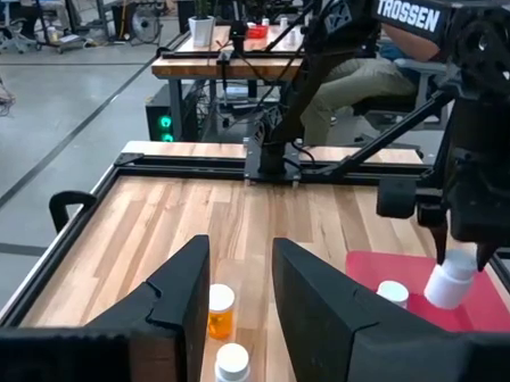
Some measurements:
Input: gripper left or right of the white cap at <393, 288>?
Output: Left
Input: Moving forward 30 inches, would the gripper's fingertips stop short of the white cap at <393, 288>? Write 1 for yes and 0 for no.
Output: 0
